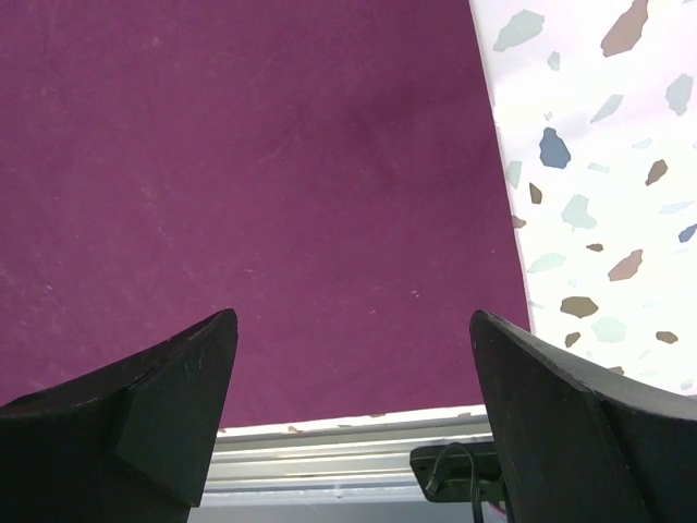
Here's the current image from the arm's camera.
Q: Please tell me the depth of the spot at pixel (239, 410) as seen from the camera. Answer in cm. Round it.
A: 35 centimeters
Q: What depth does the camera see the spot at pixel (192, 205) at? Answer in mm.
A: 244 millimeters
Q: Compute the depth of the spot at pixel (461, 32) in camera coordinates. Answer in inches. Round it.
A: 7 inches
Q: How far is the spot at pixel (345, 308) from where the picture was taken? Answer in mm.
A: 272 millimeters
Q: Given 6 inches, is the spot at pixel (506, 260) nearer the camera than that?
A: no
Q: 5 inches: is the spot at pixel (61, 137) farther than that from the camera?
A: yes
